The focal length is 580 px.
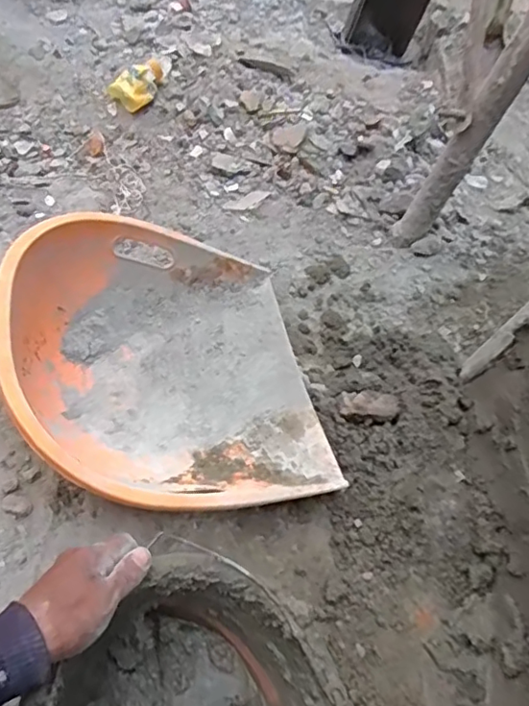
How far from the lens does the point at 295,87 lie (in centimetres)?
117.7

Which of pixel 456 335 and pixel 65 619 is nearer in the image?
pixel 65 619

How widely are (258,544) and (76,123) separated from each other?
82.3 centimetres

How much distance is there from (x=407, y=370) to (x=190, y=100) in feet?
2.18

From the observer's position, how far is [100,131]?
1.04 m

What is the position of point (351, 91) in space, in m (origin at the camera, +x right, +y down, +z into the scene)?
(0.165, -0.531, 1.241)

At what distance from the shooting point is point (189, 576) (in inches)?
17.99

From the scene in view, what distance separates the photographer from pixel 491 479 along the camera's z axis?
0.76 m

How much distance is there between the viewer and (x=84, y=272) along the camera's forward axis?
737mm

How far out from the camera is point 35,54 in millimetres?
1075

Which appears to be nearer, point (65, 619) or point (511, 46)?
point (65, 619)

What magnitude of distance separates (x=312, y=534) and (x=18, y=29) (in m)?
1.08

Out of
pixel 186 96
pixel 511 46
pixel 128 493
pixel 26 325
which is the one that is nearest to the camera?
pixel 128 493

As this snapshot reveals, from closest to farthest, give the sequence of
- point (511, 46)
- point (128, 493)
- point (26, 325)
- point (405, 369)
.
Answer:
point (128, 493), point (26, 325), point (511, 46), point (405, 369)

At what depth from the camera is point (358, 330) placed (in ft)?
3.00

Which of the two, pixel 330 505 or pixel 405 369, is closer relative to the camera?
pixel 330 505

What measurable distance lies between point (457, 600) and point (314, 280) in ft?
1.60

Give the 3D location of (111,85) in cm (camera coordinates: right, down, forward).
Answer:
(-28.8, -49.4, 104.6)

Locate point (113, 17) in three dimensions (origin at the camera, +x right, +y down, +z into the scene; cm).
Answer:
(-33.9, -73.8, 124.8)

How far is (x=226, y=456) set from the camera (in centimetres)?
70.1

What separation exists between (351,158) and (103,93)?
476mm

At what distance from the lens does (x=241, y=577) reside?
0.47 m

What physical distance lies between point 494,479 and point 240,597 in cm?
40.9
